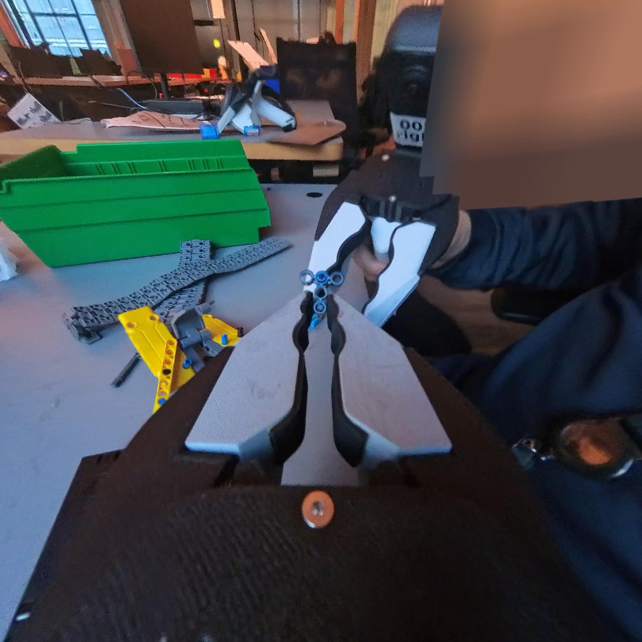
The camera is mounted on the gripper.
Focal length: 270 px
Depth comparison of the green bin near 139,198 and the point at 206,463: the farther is the green bin near 139,198.
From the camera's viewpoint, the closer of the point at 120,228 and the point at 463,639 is the point at 463,639.
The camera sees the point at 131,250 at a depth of 353 millimetres.
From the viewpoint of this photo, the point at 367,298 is 304 millimetres away.
